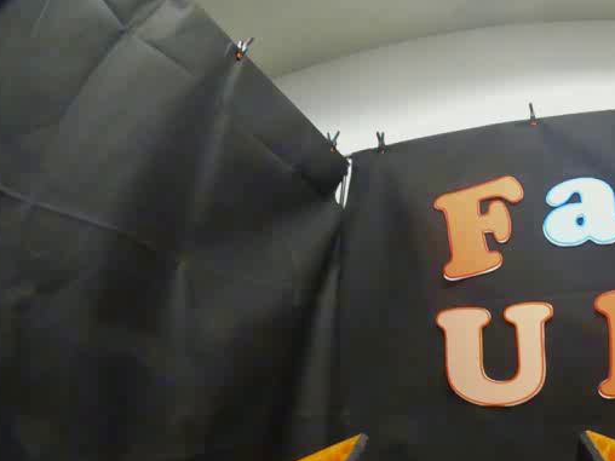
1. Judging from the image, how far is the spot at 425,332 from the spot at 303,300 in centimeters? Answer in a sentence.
The spot at 303,300 lies at a distance from the spot at 425,332 of about 34.2 centimeters.
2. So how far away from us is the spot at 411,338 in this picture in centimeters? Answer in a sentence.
Judging by eye, the spot at 411,338 is 100.4 centimeters from the camera.
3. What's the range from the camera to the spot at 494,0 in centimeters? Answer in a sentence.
The spot at 494,0 lies at roughly 206.5 centimeters from the camera.
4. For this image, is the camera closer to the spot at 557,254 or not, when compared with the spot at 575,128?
Yep
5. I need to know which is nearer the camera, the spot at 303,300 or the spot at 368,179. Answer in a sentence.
Between the spot at 303,300 and the spot at 368,179, the lens is nearest to the spot at 303,300.
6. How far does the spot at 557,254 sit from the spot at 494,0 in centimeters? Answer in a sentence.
The segment joining the spot at 494,0 and the spot at 557,254 has a length of 228.3 centimeters.
